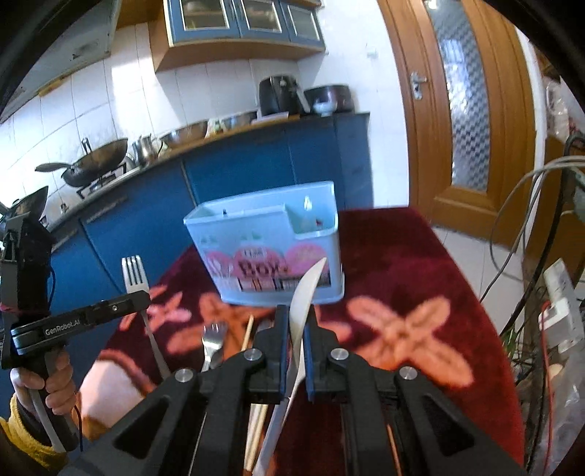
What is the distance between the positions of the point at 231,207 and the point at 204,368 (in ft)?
0.712

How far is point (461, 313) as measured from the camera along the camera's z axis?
21.5 cm

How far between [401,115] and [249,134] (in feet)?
3.345

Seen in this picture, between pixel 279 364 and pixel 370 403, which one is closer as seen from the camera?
pixel 370 403

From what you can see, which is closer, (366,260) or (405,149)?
(366,260)

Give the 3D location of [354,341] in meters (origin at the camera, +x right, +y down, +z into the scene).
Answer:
(0.067, 0.094, 0.226)

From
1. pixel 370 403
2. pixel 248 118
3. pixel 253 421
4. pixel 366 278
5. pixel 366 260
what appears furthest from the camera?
pixel 248 118

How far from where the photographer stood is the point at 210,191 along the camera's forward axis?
0.730m

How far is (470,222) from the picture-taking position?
1114mm

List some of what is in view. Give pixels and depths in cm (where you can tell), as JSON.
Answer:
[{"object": "yellow sleeve", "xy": [25, 448]}, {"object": "dark red flowered cloth", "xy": [402, 256], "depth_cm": 33.8}, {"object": "wok", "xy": [94, 160]}, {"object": "fork", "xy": [134, 272], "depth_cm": 18.7}, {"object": "white plastic spoon", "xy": [306, 289], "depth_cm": 11.6}, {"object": "pale blue utensil box", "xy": [270, 242], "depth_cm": 25.1}]

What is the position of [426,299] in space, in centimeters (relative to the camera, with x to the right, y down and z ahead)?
(17.5, 5.9, 25.4)

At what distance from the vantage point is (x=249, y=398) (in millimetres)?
66

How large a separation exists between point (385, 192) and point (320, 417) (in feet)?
5.348

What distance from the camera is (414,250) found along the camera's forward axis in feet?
1.119

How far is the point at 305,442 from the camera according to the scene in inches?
5.57

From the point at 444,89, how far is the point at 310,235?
1382 mm

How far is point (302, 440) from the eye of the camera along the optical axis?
144 millimetres

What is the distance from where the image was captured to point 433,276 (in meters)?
0.283
